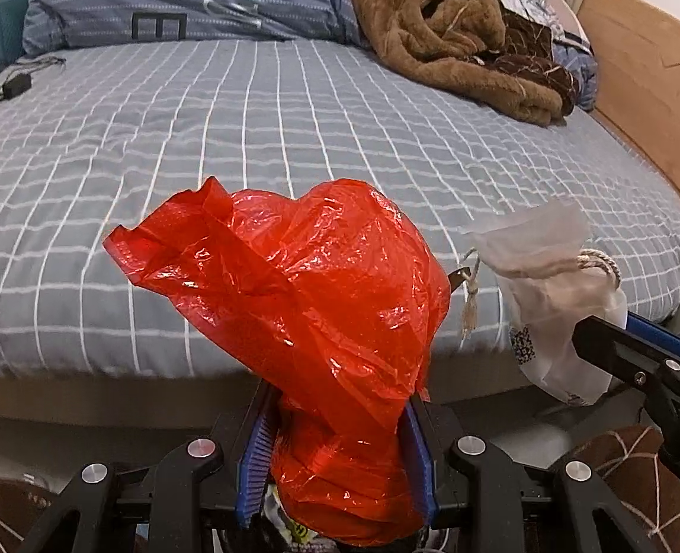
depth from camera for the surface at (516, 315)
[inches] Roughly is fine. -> 6 inches
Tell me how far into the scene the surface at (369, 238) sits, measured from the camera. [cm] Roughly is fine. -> 9 centimetres
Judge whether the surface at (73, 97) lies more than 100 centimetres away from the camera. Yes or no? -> no
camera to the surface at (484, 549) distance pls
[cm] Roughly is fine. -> 5 centimetres
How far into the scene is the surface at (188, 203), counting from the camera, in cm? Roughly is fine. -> 7 centimetres
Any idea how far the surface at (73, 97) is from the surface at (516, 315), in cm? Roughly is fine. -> 72 centimetres
